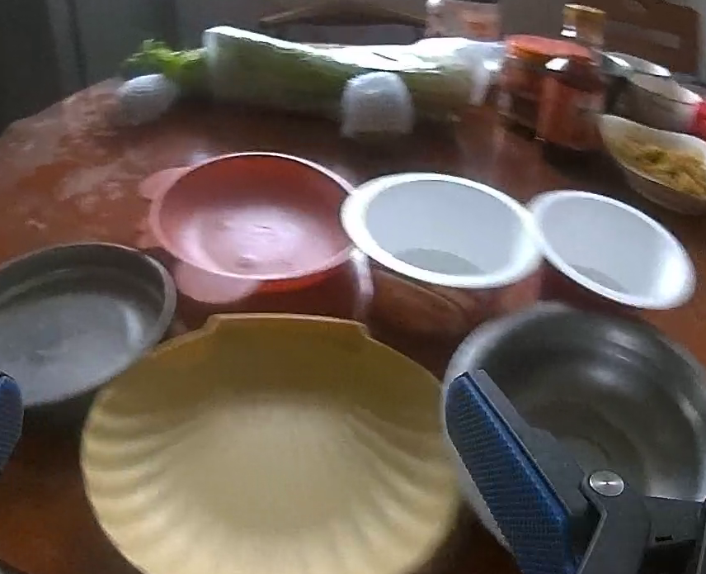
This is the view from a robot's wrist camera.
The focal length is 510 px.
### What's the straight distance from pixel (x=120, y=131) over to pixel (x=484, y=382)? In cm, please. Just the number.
48.9

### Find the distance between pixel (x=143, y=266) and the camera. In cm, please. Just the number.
27.9

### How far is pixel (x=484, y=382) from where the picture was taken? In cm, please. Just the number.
11.0

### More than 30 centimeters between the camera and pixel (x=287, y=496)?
nope

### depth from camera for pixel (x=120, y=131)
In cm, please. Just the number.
47.4

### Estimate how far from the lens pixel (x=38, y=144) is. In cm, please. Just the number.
44.7

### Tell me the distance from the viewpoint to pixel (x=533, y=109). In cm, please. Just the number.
48.9

